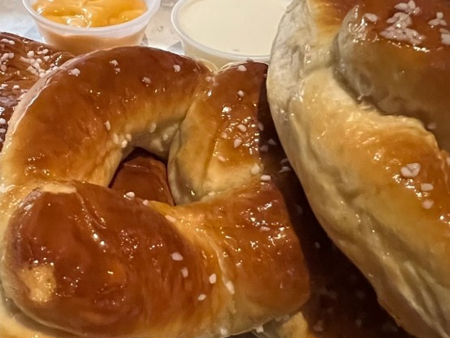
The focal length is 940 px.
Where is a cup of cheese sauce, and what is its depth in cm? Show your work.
Pixel: (90, 6)
Edge pixels: (25, 6), (159, 4)
Size in the image = sqrt((159 - 25)**2 + (6 - 4)**2) = 134 px
True size ~ 6.3 cm
Distance from the camera = focal length * true size / size in the image = 940 * 6.3 / 134 = 44.2 cm
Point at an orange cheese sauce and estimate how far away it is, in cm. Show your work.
Pixel: (90, 3)
Edge pixels: (35, 2), (145, 4)
Size in the image = sqrt((145 - 35)**2 + (4 - 2)**2) = 110 px
True size ~ 5.2 cm
Distance from the camera = focal length * true size / size in the image = 940 * 5.2 / 110 = 44.4 cm
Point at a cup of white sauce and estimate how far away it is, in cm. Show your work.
Pixel: (230, 21)
Edge pixels: (176, 31), (290, 2)
Size in the image = sqrt((290 - 176)**2 + (31 - 2)**2) = 118 px
True size ~ 5.5 cm
Distance from the camera = focal length * true size / size in the image = 940 * 5.5 / 118 = 43.8 cm
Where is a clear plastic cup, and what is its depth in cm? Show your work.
Pixel: (93, 33)
Edge pixels: (28, 9), (158, 4)
Size in the image = sqrt((158 - 28)**2 + (9 - 4)**2) = 130 px
True size ~ 6.1 cm
Distance from the camera = focal length * true size / size in the image = 940 * 6.1 / 130 = 44.1 cm
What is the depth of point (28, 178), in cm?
30.2
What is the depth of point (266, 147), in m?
0.333
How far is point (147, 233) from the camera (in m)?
0.296
